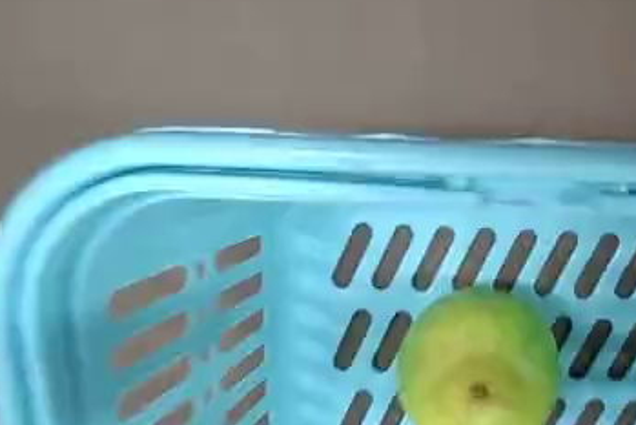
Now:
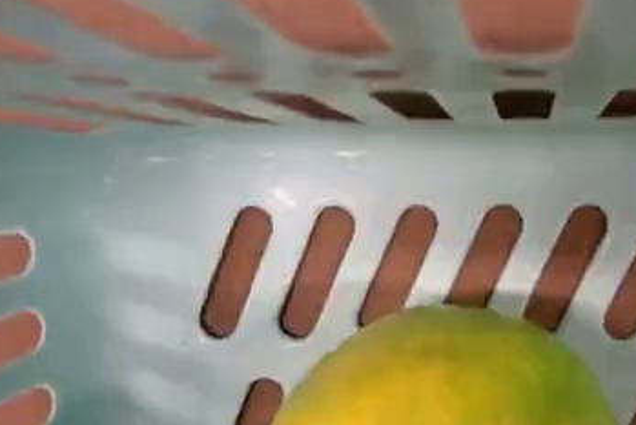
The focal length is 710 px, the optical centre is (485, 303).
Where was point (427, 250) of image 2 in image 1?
[448, 248]
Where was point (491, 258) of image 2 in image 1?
[479, 253]
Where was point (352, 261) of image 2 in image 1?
[411, 252]
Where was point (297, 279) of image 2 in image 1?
[383, 260]
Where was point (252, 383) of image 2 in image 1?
[356, 312]
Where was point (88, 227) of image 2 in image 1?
[283, 231]
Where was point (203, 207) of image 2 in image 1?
[338, 222]
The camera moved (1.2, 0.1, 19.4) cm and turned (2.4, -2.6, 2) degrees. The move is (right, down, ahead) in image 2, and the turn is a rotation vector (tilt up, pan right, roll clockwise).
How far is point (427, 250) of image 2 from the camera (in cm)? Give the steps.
Match in image 1: (448, 248)
Lens distortion: small
Corrected for the turn = (448, 248) rotated by (-2.4, 2.6, -2) degrees = (479, 279)
Parallax in x = 479 - 427 = 52 px
Pixels from centre = 479 - 485 = -6 px
Depth = (focal length * move right - pixels from centre * move ahead) / parallax = (710 * 1.2 - (-6) * 19.4) / 52 = (852 - (-116.4)) / 52 = 968.4 / 52 = 18.6 cm
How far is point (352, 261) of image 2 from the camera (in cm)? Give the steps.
Match in image 1: (411, 252)
Lens distortion: small
Corrected for the turn = (411, 252) rotated by (-2.4, 2.6, -2) degrees = (442, 284)
Parallax in x = 442 - 352 = 90 px
Pixels from centre = 442 - 485 = -43 px
Depth = (focal length * move right - pixels from centre * move ahead) / parallax = (710 * 1.2 - (-43) * 19.4) / 90 = (852 - (-834.2)) / 90 = 1686.2 / 90 = 18.7 cm
